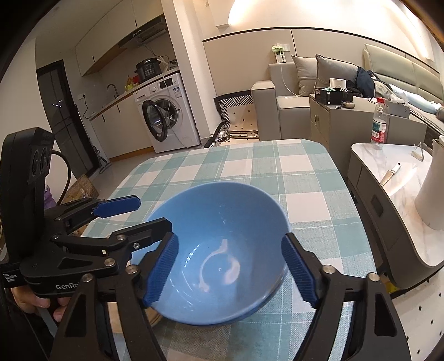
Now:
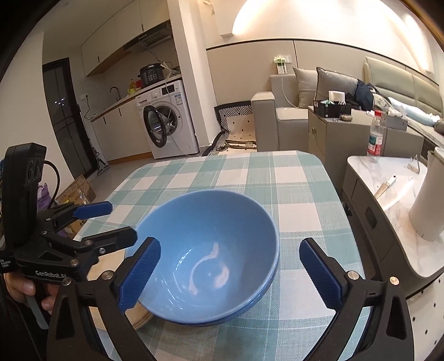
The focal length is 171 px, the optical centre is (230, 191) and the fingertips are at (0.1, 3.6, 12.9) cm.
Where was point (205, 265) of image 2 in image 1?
[214, 261]
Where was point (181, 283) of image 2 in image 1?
[190, 281]
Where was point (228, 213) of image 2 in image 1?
[237, 207]
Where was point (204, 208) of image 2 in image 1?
[211, 200]
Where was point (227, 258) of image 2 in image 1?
[237, 252]
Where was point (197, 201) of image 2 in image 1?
[203, 194]
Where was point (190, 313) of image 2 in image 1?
[202, 313]
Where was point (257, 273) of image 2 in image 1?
[269, 267]
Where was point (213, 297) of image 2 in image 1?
[224, 294]
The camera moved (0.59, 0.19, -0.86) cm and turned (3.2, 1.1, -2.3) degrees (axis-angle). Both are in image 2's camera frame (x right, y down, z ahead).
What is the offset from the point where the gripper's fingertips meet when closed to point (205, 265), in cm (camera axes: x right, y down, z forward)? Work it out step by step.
In image 1: (214, 261)
Lens distortion: small
Without the rotation = (214, 261) rotated by (-3.2, -1.1, 2.3) degrees = (207, 272)
Parallax in y = 272 - 265 = 7 px, too small to triangulate
Depth ≈ 21.6 cm
Right of the camera ≈ -3.4 cm
Down from the camera ≈ 10.1 cm
From the fingertips = (right, down, depth) - fingertips = (-3.4, 10.1, 21.6) - (0.1, 3.6, 12.9) = (-3.5, 6.5, 8.7) cm
Is that point where the fingertips would close? no
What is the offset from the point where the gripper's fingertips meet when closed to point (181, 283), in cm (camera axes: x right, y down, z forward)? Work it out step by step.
In image 1: (190, 281)
Lens distortion: too large to triangulate
Depth ≈ 18.9 cm
Right of the camera ≈ -6.3 cm
Down from the camera ≈ 11.8 cm
From the fingertips = (right, down, depth) - fingertips = (-6.3, 11.8, 18.9) - (0.1, 3.6, 12.9) = (-6.4, 8.2, 6.0) cm
Is that point where the fingertips would close? no
